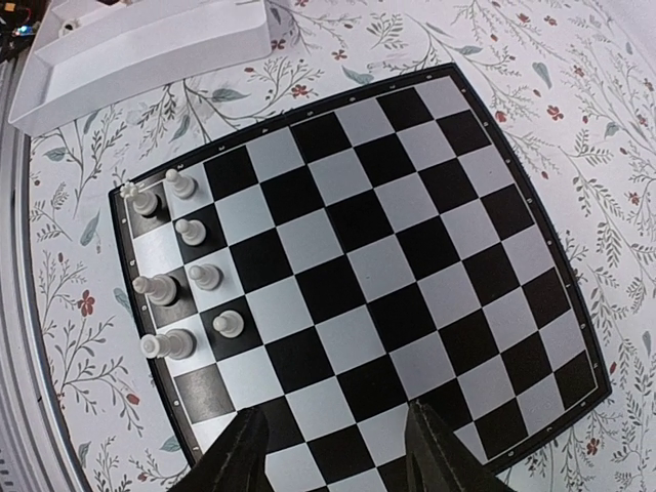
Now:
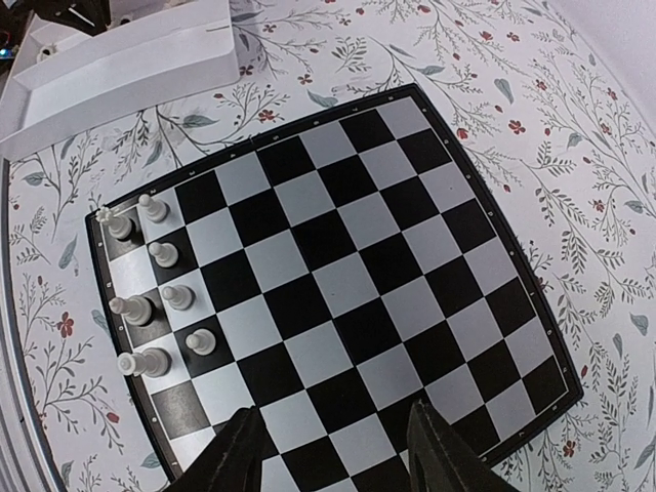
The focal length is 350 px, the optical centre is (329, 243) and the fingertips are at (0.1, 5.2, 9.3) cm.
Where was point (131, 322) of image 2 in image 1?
[155, 302]
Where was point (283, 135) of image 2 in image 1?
[318, 111]
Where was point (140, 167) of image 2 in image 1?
[167, 142]
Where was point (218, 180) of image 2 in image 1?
[250, 155]
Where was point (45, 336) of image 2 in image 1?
[65, 315]
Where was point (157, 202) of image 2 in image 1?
[184, 177]
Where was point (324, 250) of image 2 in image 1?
[360, 231]
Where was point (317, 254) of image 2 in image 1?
[352, 235]
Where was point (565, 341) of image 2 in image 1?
[597, 336]
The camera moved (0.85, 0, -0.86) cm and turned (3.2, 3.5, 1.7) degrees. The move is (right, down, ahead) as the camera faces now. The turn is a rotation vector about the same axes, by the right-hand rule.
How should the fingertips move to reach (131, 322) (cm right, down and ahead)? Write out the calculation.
Same point in image 1: (155, 302)
Lens distortion: too large to triangulate
Depth ≈ 19.2 cm
Right of the camera ≈ -12.4 cm
Down from the camera ≈ 4.9 cm
From the fingertips = (right, down, depth) - fingertips = (-12.4, 4.9, 19.2) - (0.1, 5.2, 9.3) = (-12.5, -0.3, 9.9) cm
Between the fingers? no
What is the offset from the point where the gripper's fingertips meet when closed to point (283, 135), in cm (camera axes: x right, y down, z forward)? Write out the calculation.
Same point in image 1: (318, 111)
Lens distortion: too large to triangulate
Depth ≈ 24.1 cm
Right of the camera ≈ -3.3 cm
Down from the camera ≈ -7.7 cm
From the fingertips = (right, down, depth) - fingertips = (-3.3, -7.7, 24.1) - (0.1, 5.2, 9.3) = (-3.4, -12.9, 14.8) cm
Between the fingers? no
